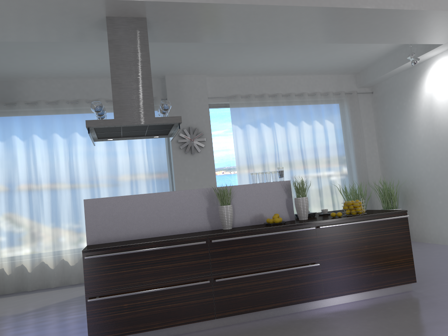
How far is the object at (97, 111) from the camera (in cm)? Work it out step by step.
Edges: (92, 101), (101, 118)
Actual size ≈ 20.6 cm
Size in the image = √((101 - 92)² + (118 - 101)²) = 19 px
Focal length ≈ 390 px
Distance = focal length · actual size / size in the image = 390 · 20.6 / 19 = 422.8 cm
